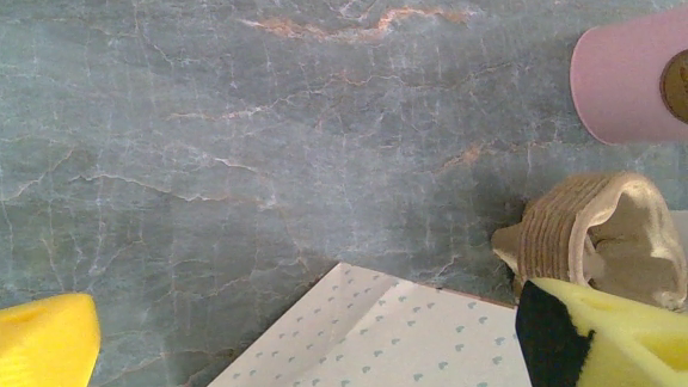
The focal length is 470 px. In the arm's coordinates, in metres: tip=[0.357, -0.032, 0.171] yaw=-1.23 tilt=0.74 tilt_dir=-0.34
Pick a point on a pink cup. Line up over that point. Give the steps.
Pink cup: at (628, 75)
Going straight down, the gripper lands at: (151, 231)
Gap right in the picture ≈ 0.335 m
Gap up in the picture ≈ 0.099 m
Picture right, in the arm's axes = (cos(yaw), sin(yaw)) = (cos(-1.23), sin(-1.23)) = (0.334, -0.942)
Picture up, in the arm's axes = (-sin(yaw), cos(yaw)) = (0.942, 0.334)
Move = gap right · picture right + gap up · picture up = 0.335 · (0.334, -0.942) + 0.099 · (0.942, 0.334) = (0.205, -0.283) m
New position = tip + move = (0.357, -0.032) + (0.205, -0.283) = (0.562, -0.315) m
Length of the move = √(0.205² + (-0.283)²) = 0.349 m
Already lined up (within 0.02 m)? 0.349 ≥ 0.02, so no
